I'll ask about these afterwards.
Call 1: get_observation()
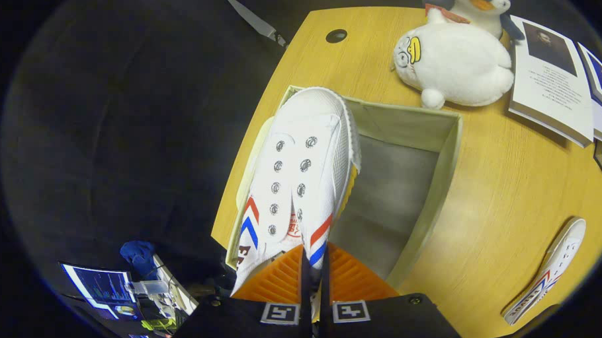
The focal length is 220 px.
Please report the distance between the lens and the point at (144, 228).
75.3cm
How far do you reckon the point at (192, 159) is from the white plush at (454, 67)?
91.6cm
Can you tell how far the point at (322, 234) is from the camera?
12.1cm
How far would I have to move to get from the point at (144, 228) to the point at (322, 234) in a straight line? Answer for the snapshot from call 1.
99.2cm
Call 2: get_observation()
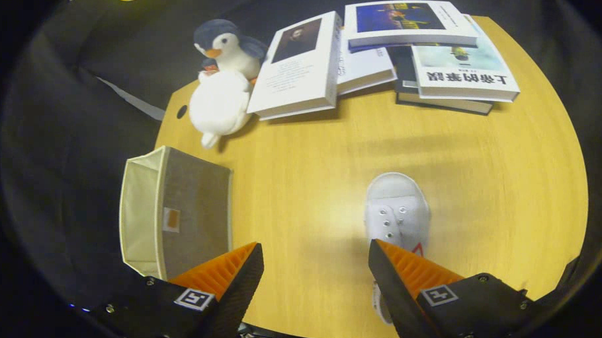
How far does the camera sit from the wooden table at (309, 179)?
36.6cm
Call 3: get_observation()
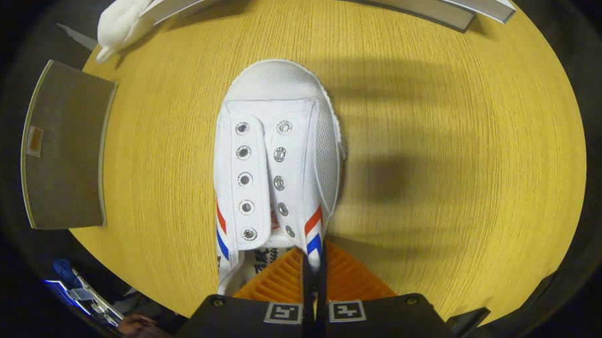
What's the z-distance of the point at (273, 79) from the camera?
13.2cm
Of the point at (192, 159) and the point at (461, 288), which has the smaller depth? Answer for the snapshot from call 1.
The point at (461, 288)
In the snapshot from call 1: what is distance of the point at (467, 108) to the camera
27.0cm
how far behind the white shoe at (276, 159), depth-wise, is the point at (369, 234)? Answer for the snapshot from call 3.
3.3cm
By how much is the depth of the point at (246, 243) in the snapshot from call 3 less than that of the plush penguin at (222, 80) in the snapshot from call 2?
26.1cm
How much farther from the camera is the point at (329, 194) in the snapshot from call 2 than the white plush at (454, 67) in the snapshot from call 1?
13.8cm
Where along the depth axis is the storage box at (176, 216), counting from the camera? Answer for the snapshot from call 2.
30.0cm
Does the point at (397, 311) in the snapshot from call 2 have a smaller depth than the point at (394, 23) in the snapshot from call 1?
Yes
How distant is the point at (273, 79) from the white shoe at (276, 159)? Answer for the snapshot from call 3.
6.2cm
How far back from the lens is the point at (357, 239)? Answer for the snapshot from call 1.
33.7cm
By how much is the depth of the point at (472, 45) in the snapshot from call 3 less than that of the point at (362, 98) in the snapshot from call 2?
22.7cm
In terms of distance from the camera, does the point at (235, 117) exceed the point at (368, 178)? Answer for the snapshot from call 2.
Yes
